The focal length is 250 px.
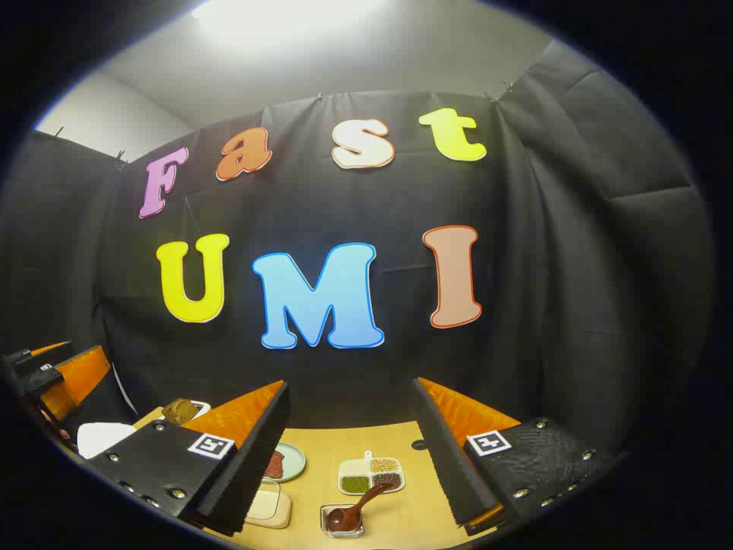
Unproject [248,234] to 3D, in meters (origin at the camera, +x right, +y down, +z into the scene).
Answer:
(-0.331, -0.131, 0.625)

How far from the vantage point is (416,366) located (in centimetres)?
60.7

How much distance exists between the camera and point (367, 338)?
59.7 cm

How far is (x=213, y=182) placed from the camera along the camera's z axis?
63.8cm

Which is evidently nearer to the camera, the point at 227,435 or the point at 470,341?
the point at 227,435

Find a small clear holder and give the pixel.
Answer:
(343, 522)

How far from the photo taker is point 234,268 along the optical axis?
0.615 metres

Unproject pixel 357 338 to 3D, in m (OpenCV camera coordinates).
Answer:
(-0.021, 0.180, 0.598)

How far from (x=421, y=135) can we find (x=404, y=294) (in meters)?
0.578

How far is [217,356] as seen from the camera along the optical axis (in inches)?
23.30

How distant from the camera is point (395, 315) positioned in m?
0.606

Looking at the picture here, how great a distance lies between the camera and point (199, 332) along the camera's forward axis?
593 mm

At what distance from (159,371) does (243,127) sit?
1061mm

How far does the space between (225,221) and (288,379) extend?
55.2 centimetres

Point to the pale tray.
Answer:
(269, 506)

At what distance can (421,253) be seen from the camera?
0.618m

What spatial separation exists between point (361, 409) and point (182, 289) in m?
0.678

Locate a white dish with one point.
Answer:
(371, 473)

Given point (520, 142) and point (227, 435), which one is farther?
point (520, 142)
